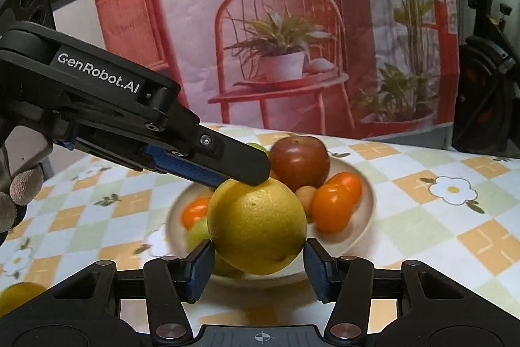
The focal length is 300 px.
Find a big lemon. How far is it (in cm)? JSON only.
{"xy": [258, 225], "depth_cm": 12.8}
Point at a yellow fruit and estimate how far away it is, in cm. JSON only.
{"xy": [31, 290], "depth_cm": 17.3}
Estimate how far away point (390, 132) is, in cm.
103.4
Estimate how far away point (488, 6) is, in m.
0.73
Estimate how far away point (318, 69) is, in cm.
89.5
